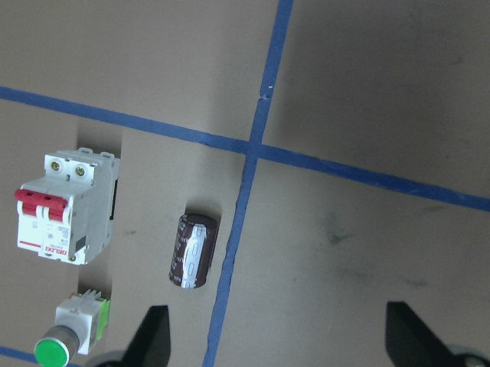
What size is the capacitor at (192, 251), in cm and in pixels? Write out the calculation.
True size ≈ 5.6 cm
Opposite edges: (186, 287), (200, 214)
Size in pixels = √((200 - 186)² + (287 - 214)²) = 74 px
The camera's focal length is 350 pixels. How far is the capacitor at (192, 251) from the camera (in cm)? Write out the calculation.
Depth = focal length · true size / size in pixels = 350 · 5.6 / 74 = 26.5 cm
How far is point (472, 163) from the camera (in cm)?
26.5
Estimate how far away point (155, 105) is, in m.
0.274
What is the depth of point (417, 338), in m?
0.117
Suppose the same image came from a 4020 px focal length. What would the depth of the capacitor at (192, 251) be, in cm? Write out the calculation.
Depth = focal length · true size / size in pixels = 4020 · 5.6 / 74 = 304.2 cm
